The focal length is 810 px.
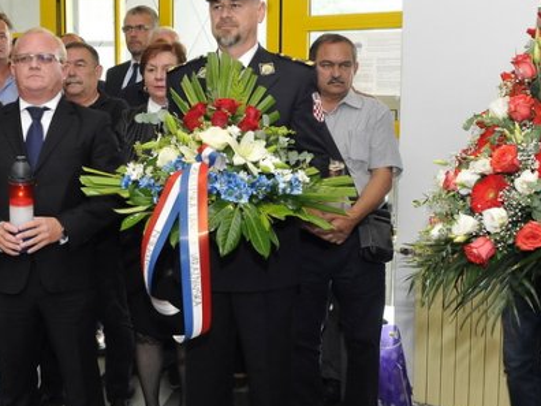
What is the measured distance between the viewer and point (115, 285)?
12.7 ft

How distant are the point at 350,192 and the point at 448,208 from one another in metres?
0.35

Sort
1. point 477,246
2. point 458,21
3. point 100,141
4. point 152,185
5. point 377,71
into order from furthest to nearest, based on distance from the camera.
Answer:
point 377,71, point 458,21, point 100,141, point 152,185, point 477,246

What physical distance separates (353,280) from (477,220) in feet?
4.53

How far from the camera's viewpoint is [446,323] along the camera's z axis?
144 inches

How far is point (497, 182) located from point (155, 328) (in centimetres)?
167

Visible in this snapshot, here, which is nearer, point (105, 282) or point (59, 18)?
point (105, 282)

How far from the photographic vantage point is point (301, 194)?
2.49 m

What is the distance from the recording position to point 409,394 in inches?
147

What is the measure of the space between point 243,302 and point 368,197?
0.88m

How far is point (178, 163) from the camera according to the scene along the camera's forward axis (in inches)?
95.1

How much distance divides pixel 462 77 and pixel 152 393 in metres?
1.92

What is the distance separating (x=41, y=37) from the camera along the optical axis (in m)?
2.92

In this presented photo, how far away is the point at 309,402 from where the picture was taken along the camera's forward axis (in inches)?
143

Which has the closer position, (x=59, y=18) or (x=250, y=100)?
(x=250, y=100)

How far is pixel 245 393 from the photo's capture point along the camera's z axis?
14.0 ft

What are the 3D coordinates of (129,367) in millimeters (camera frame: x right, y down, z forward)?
(-691, 800, 3905)

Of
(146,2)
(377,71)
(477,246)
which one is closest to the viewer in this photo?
(477,246)

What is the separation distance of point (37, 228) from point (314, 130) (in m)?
1.02

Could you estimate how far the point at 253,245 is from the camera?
2.47 m

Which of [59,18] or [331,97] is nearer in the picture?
[331,97]

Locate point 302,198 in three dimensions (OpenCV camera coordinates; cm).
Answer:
(10, -1, 252)

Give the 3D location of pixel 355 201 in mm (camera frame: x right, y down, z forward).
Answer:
(352, -6, 3385)
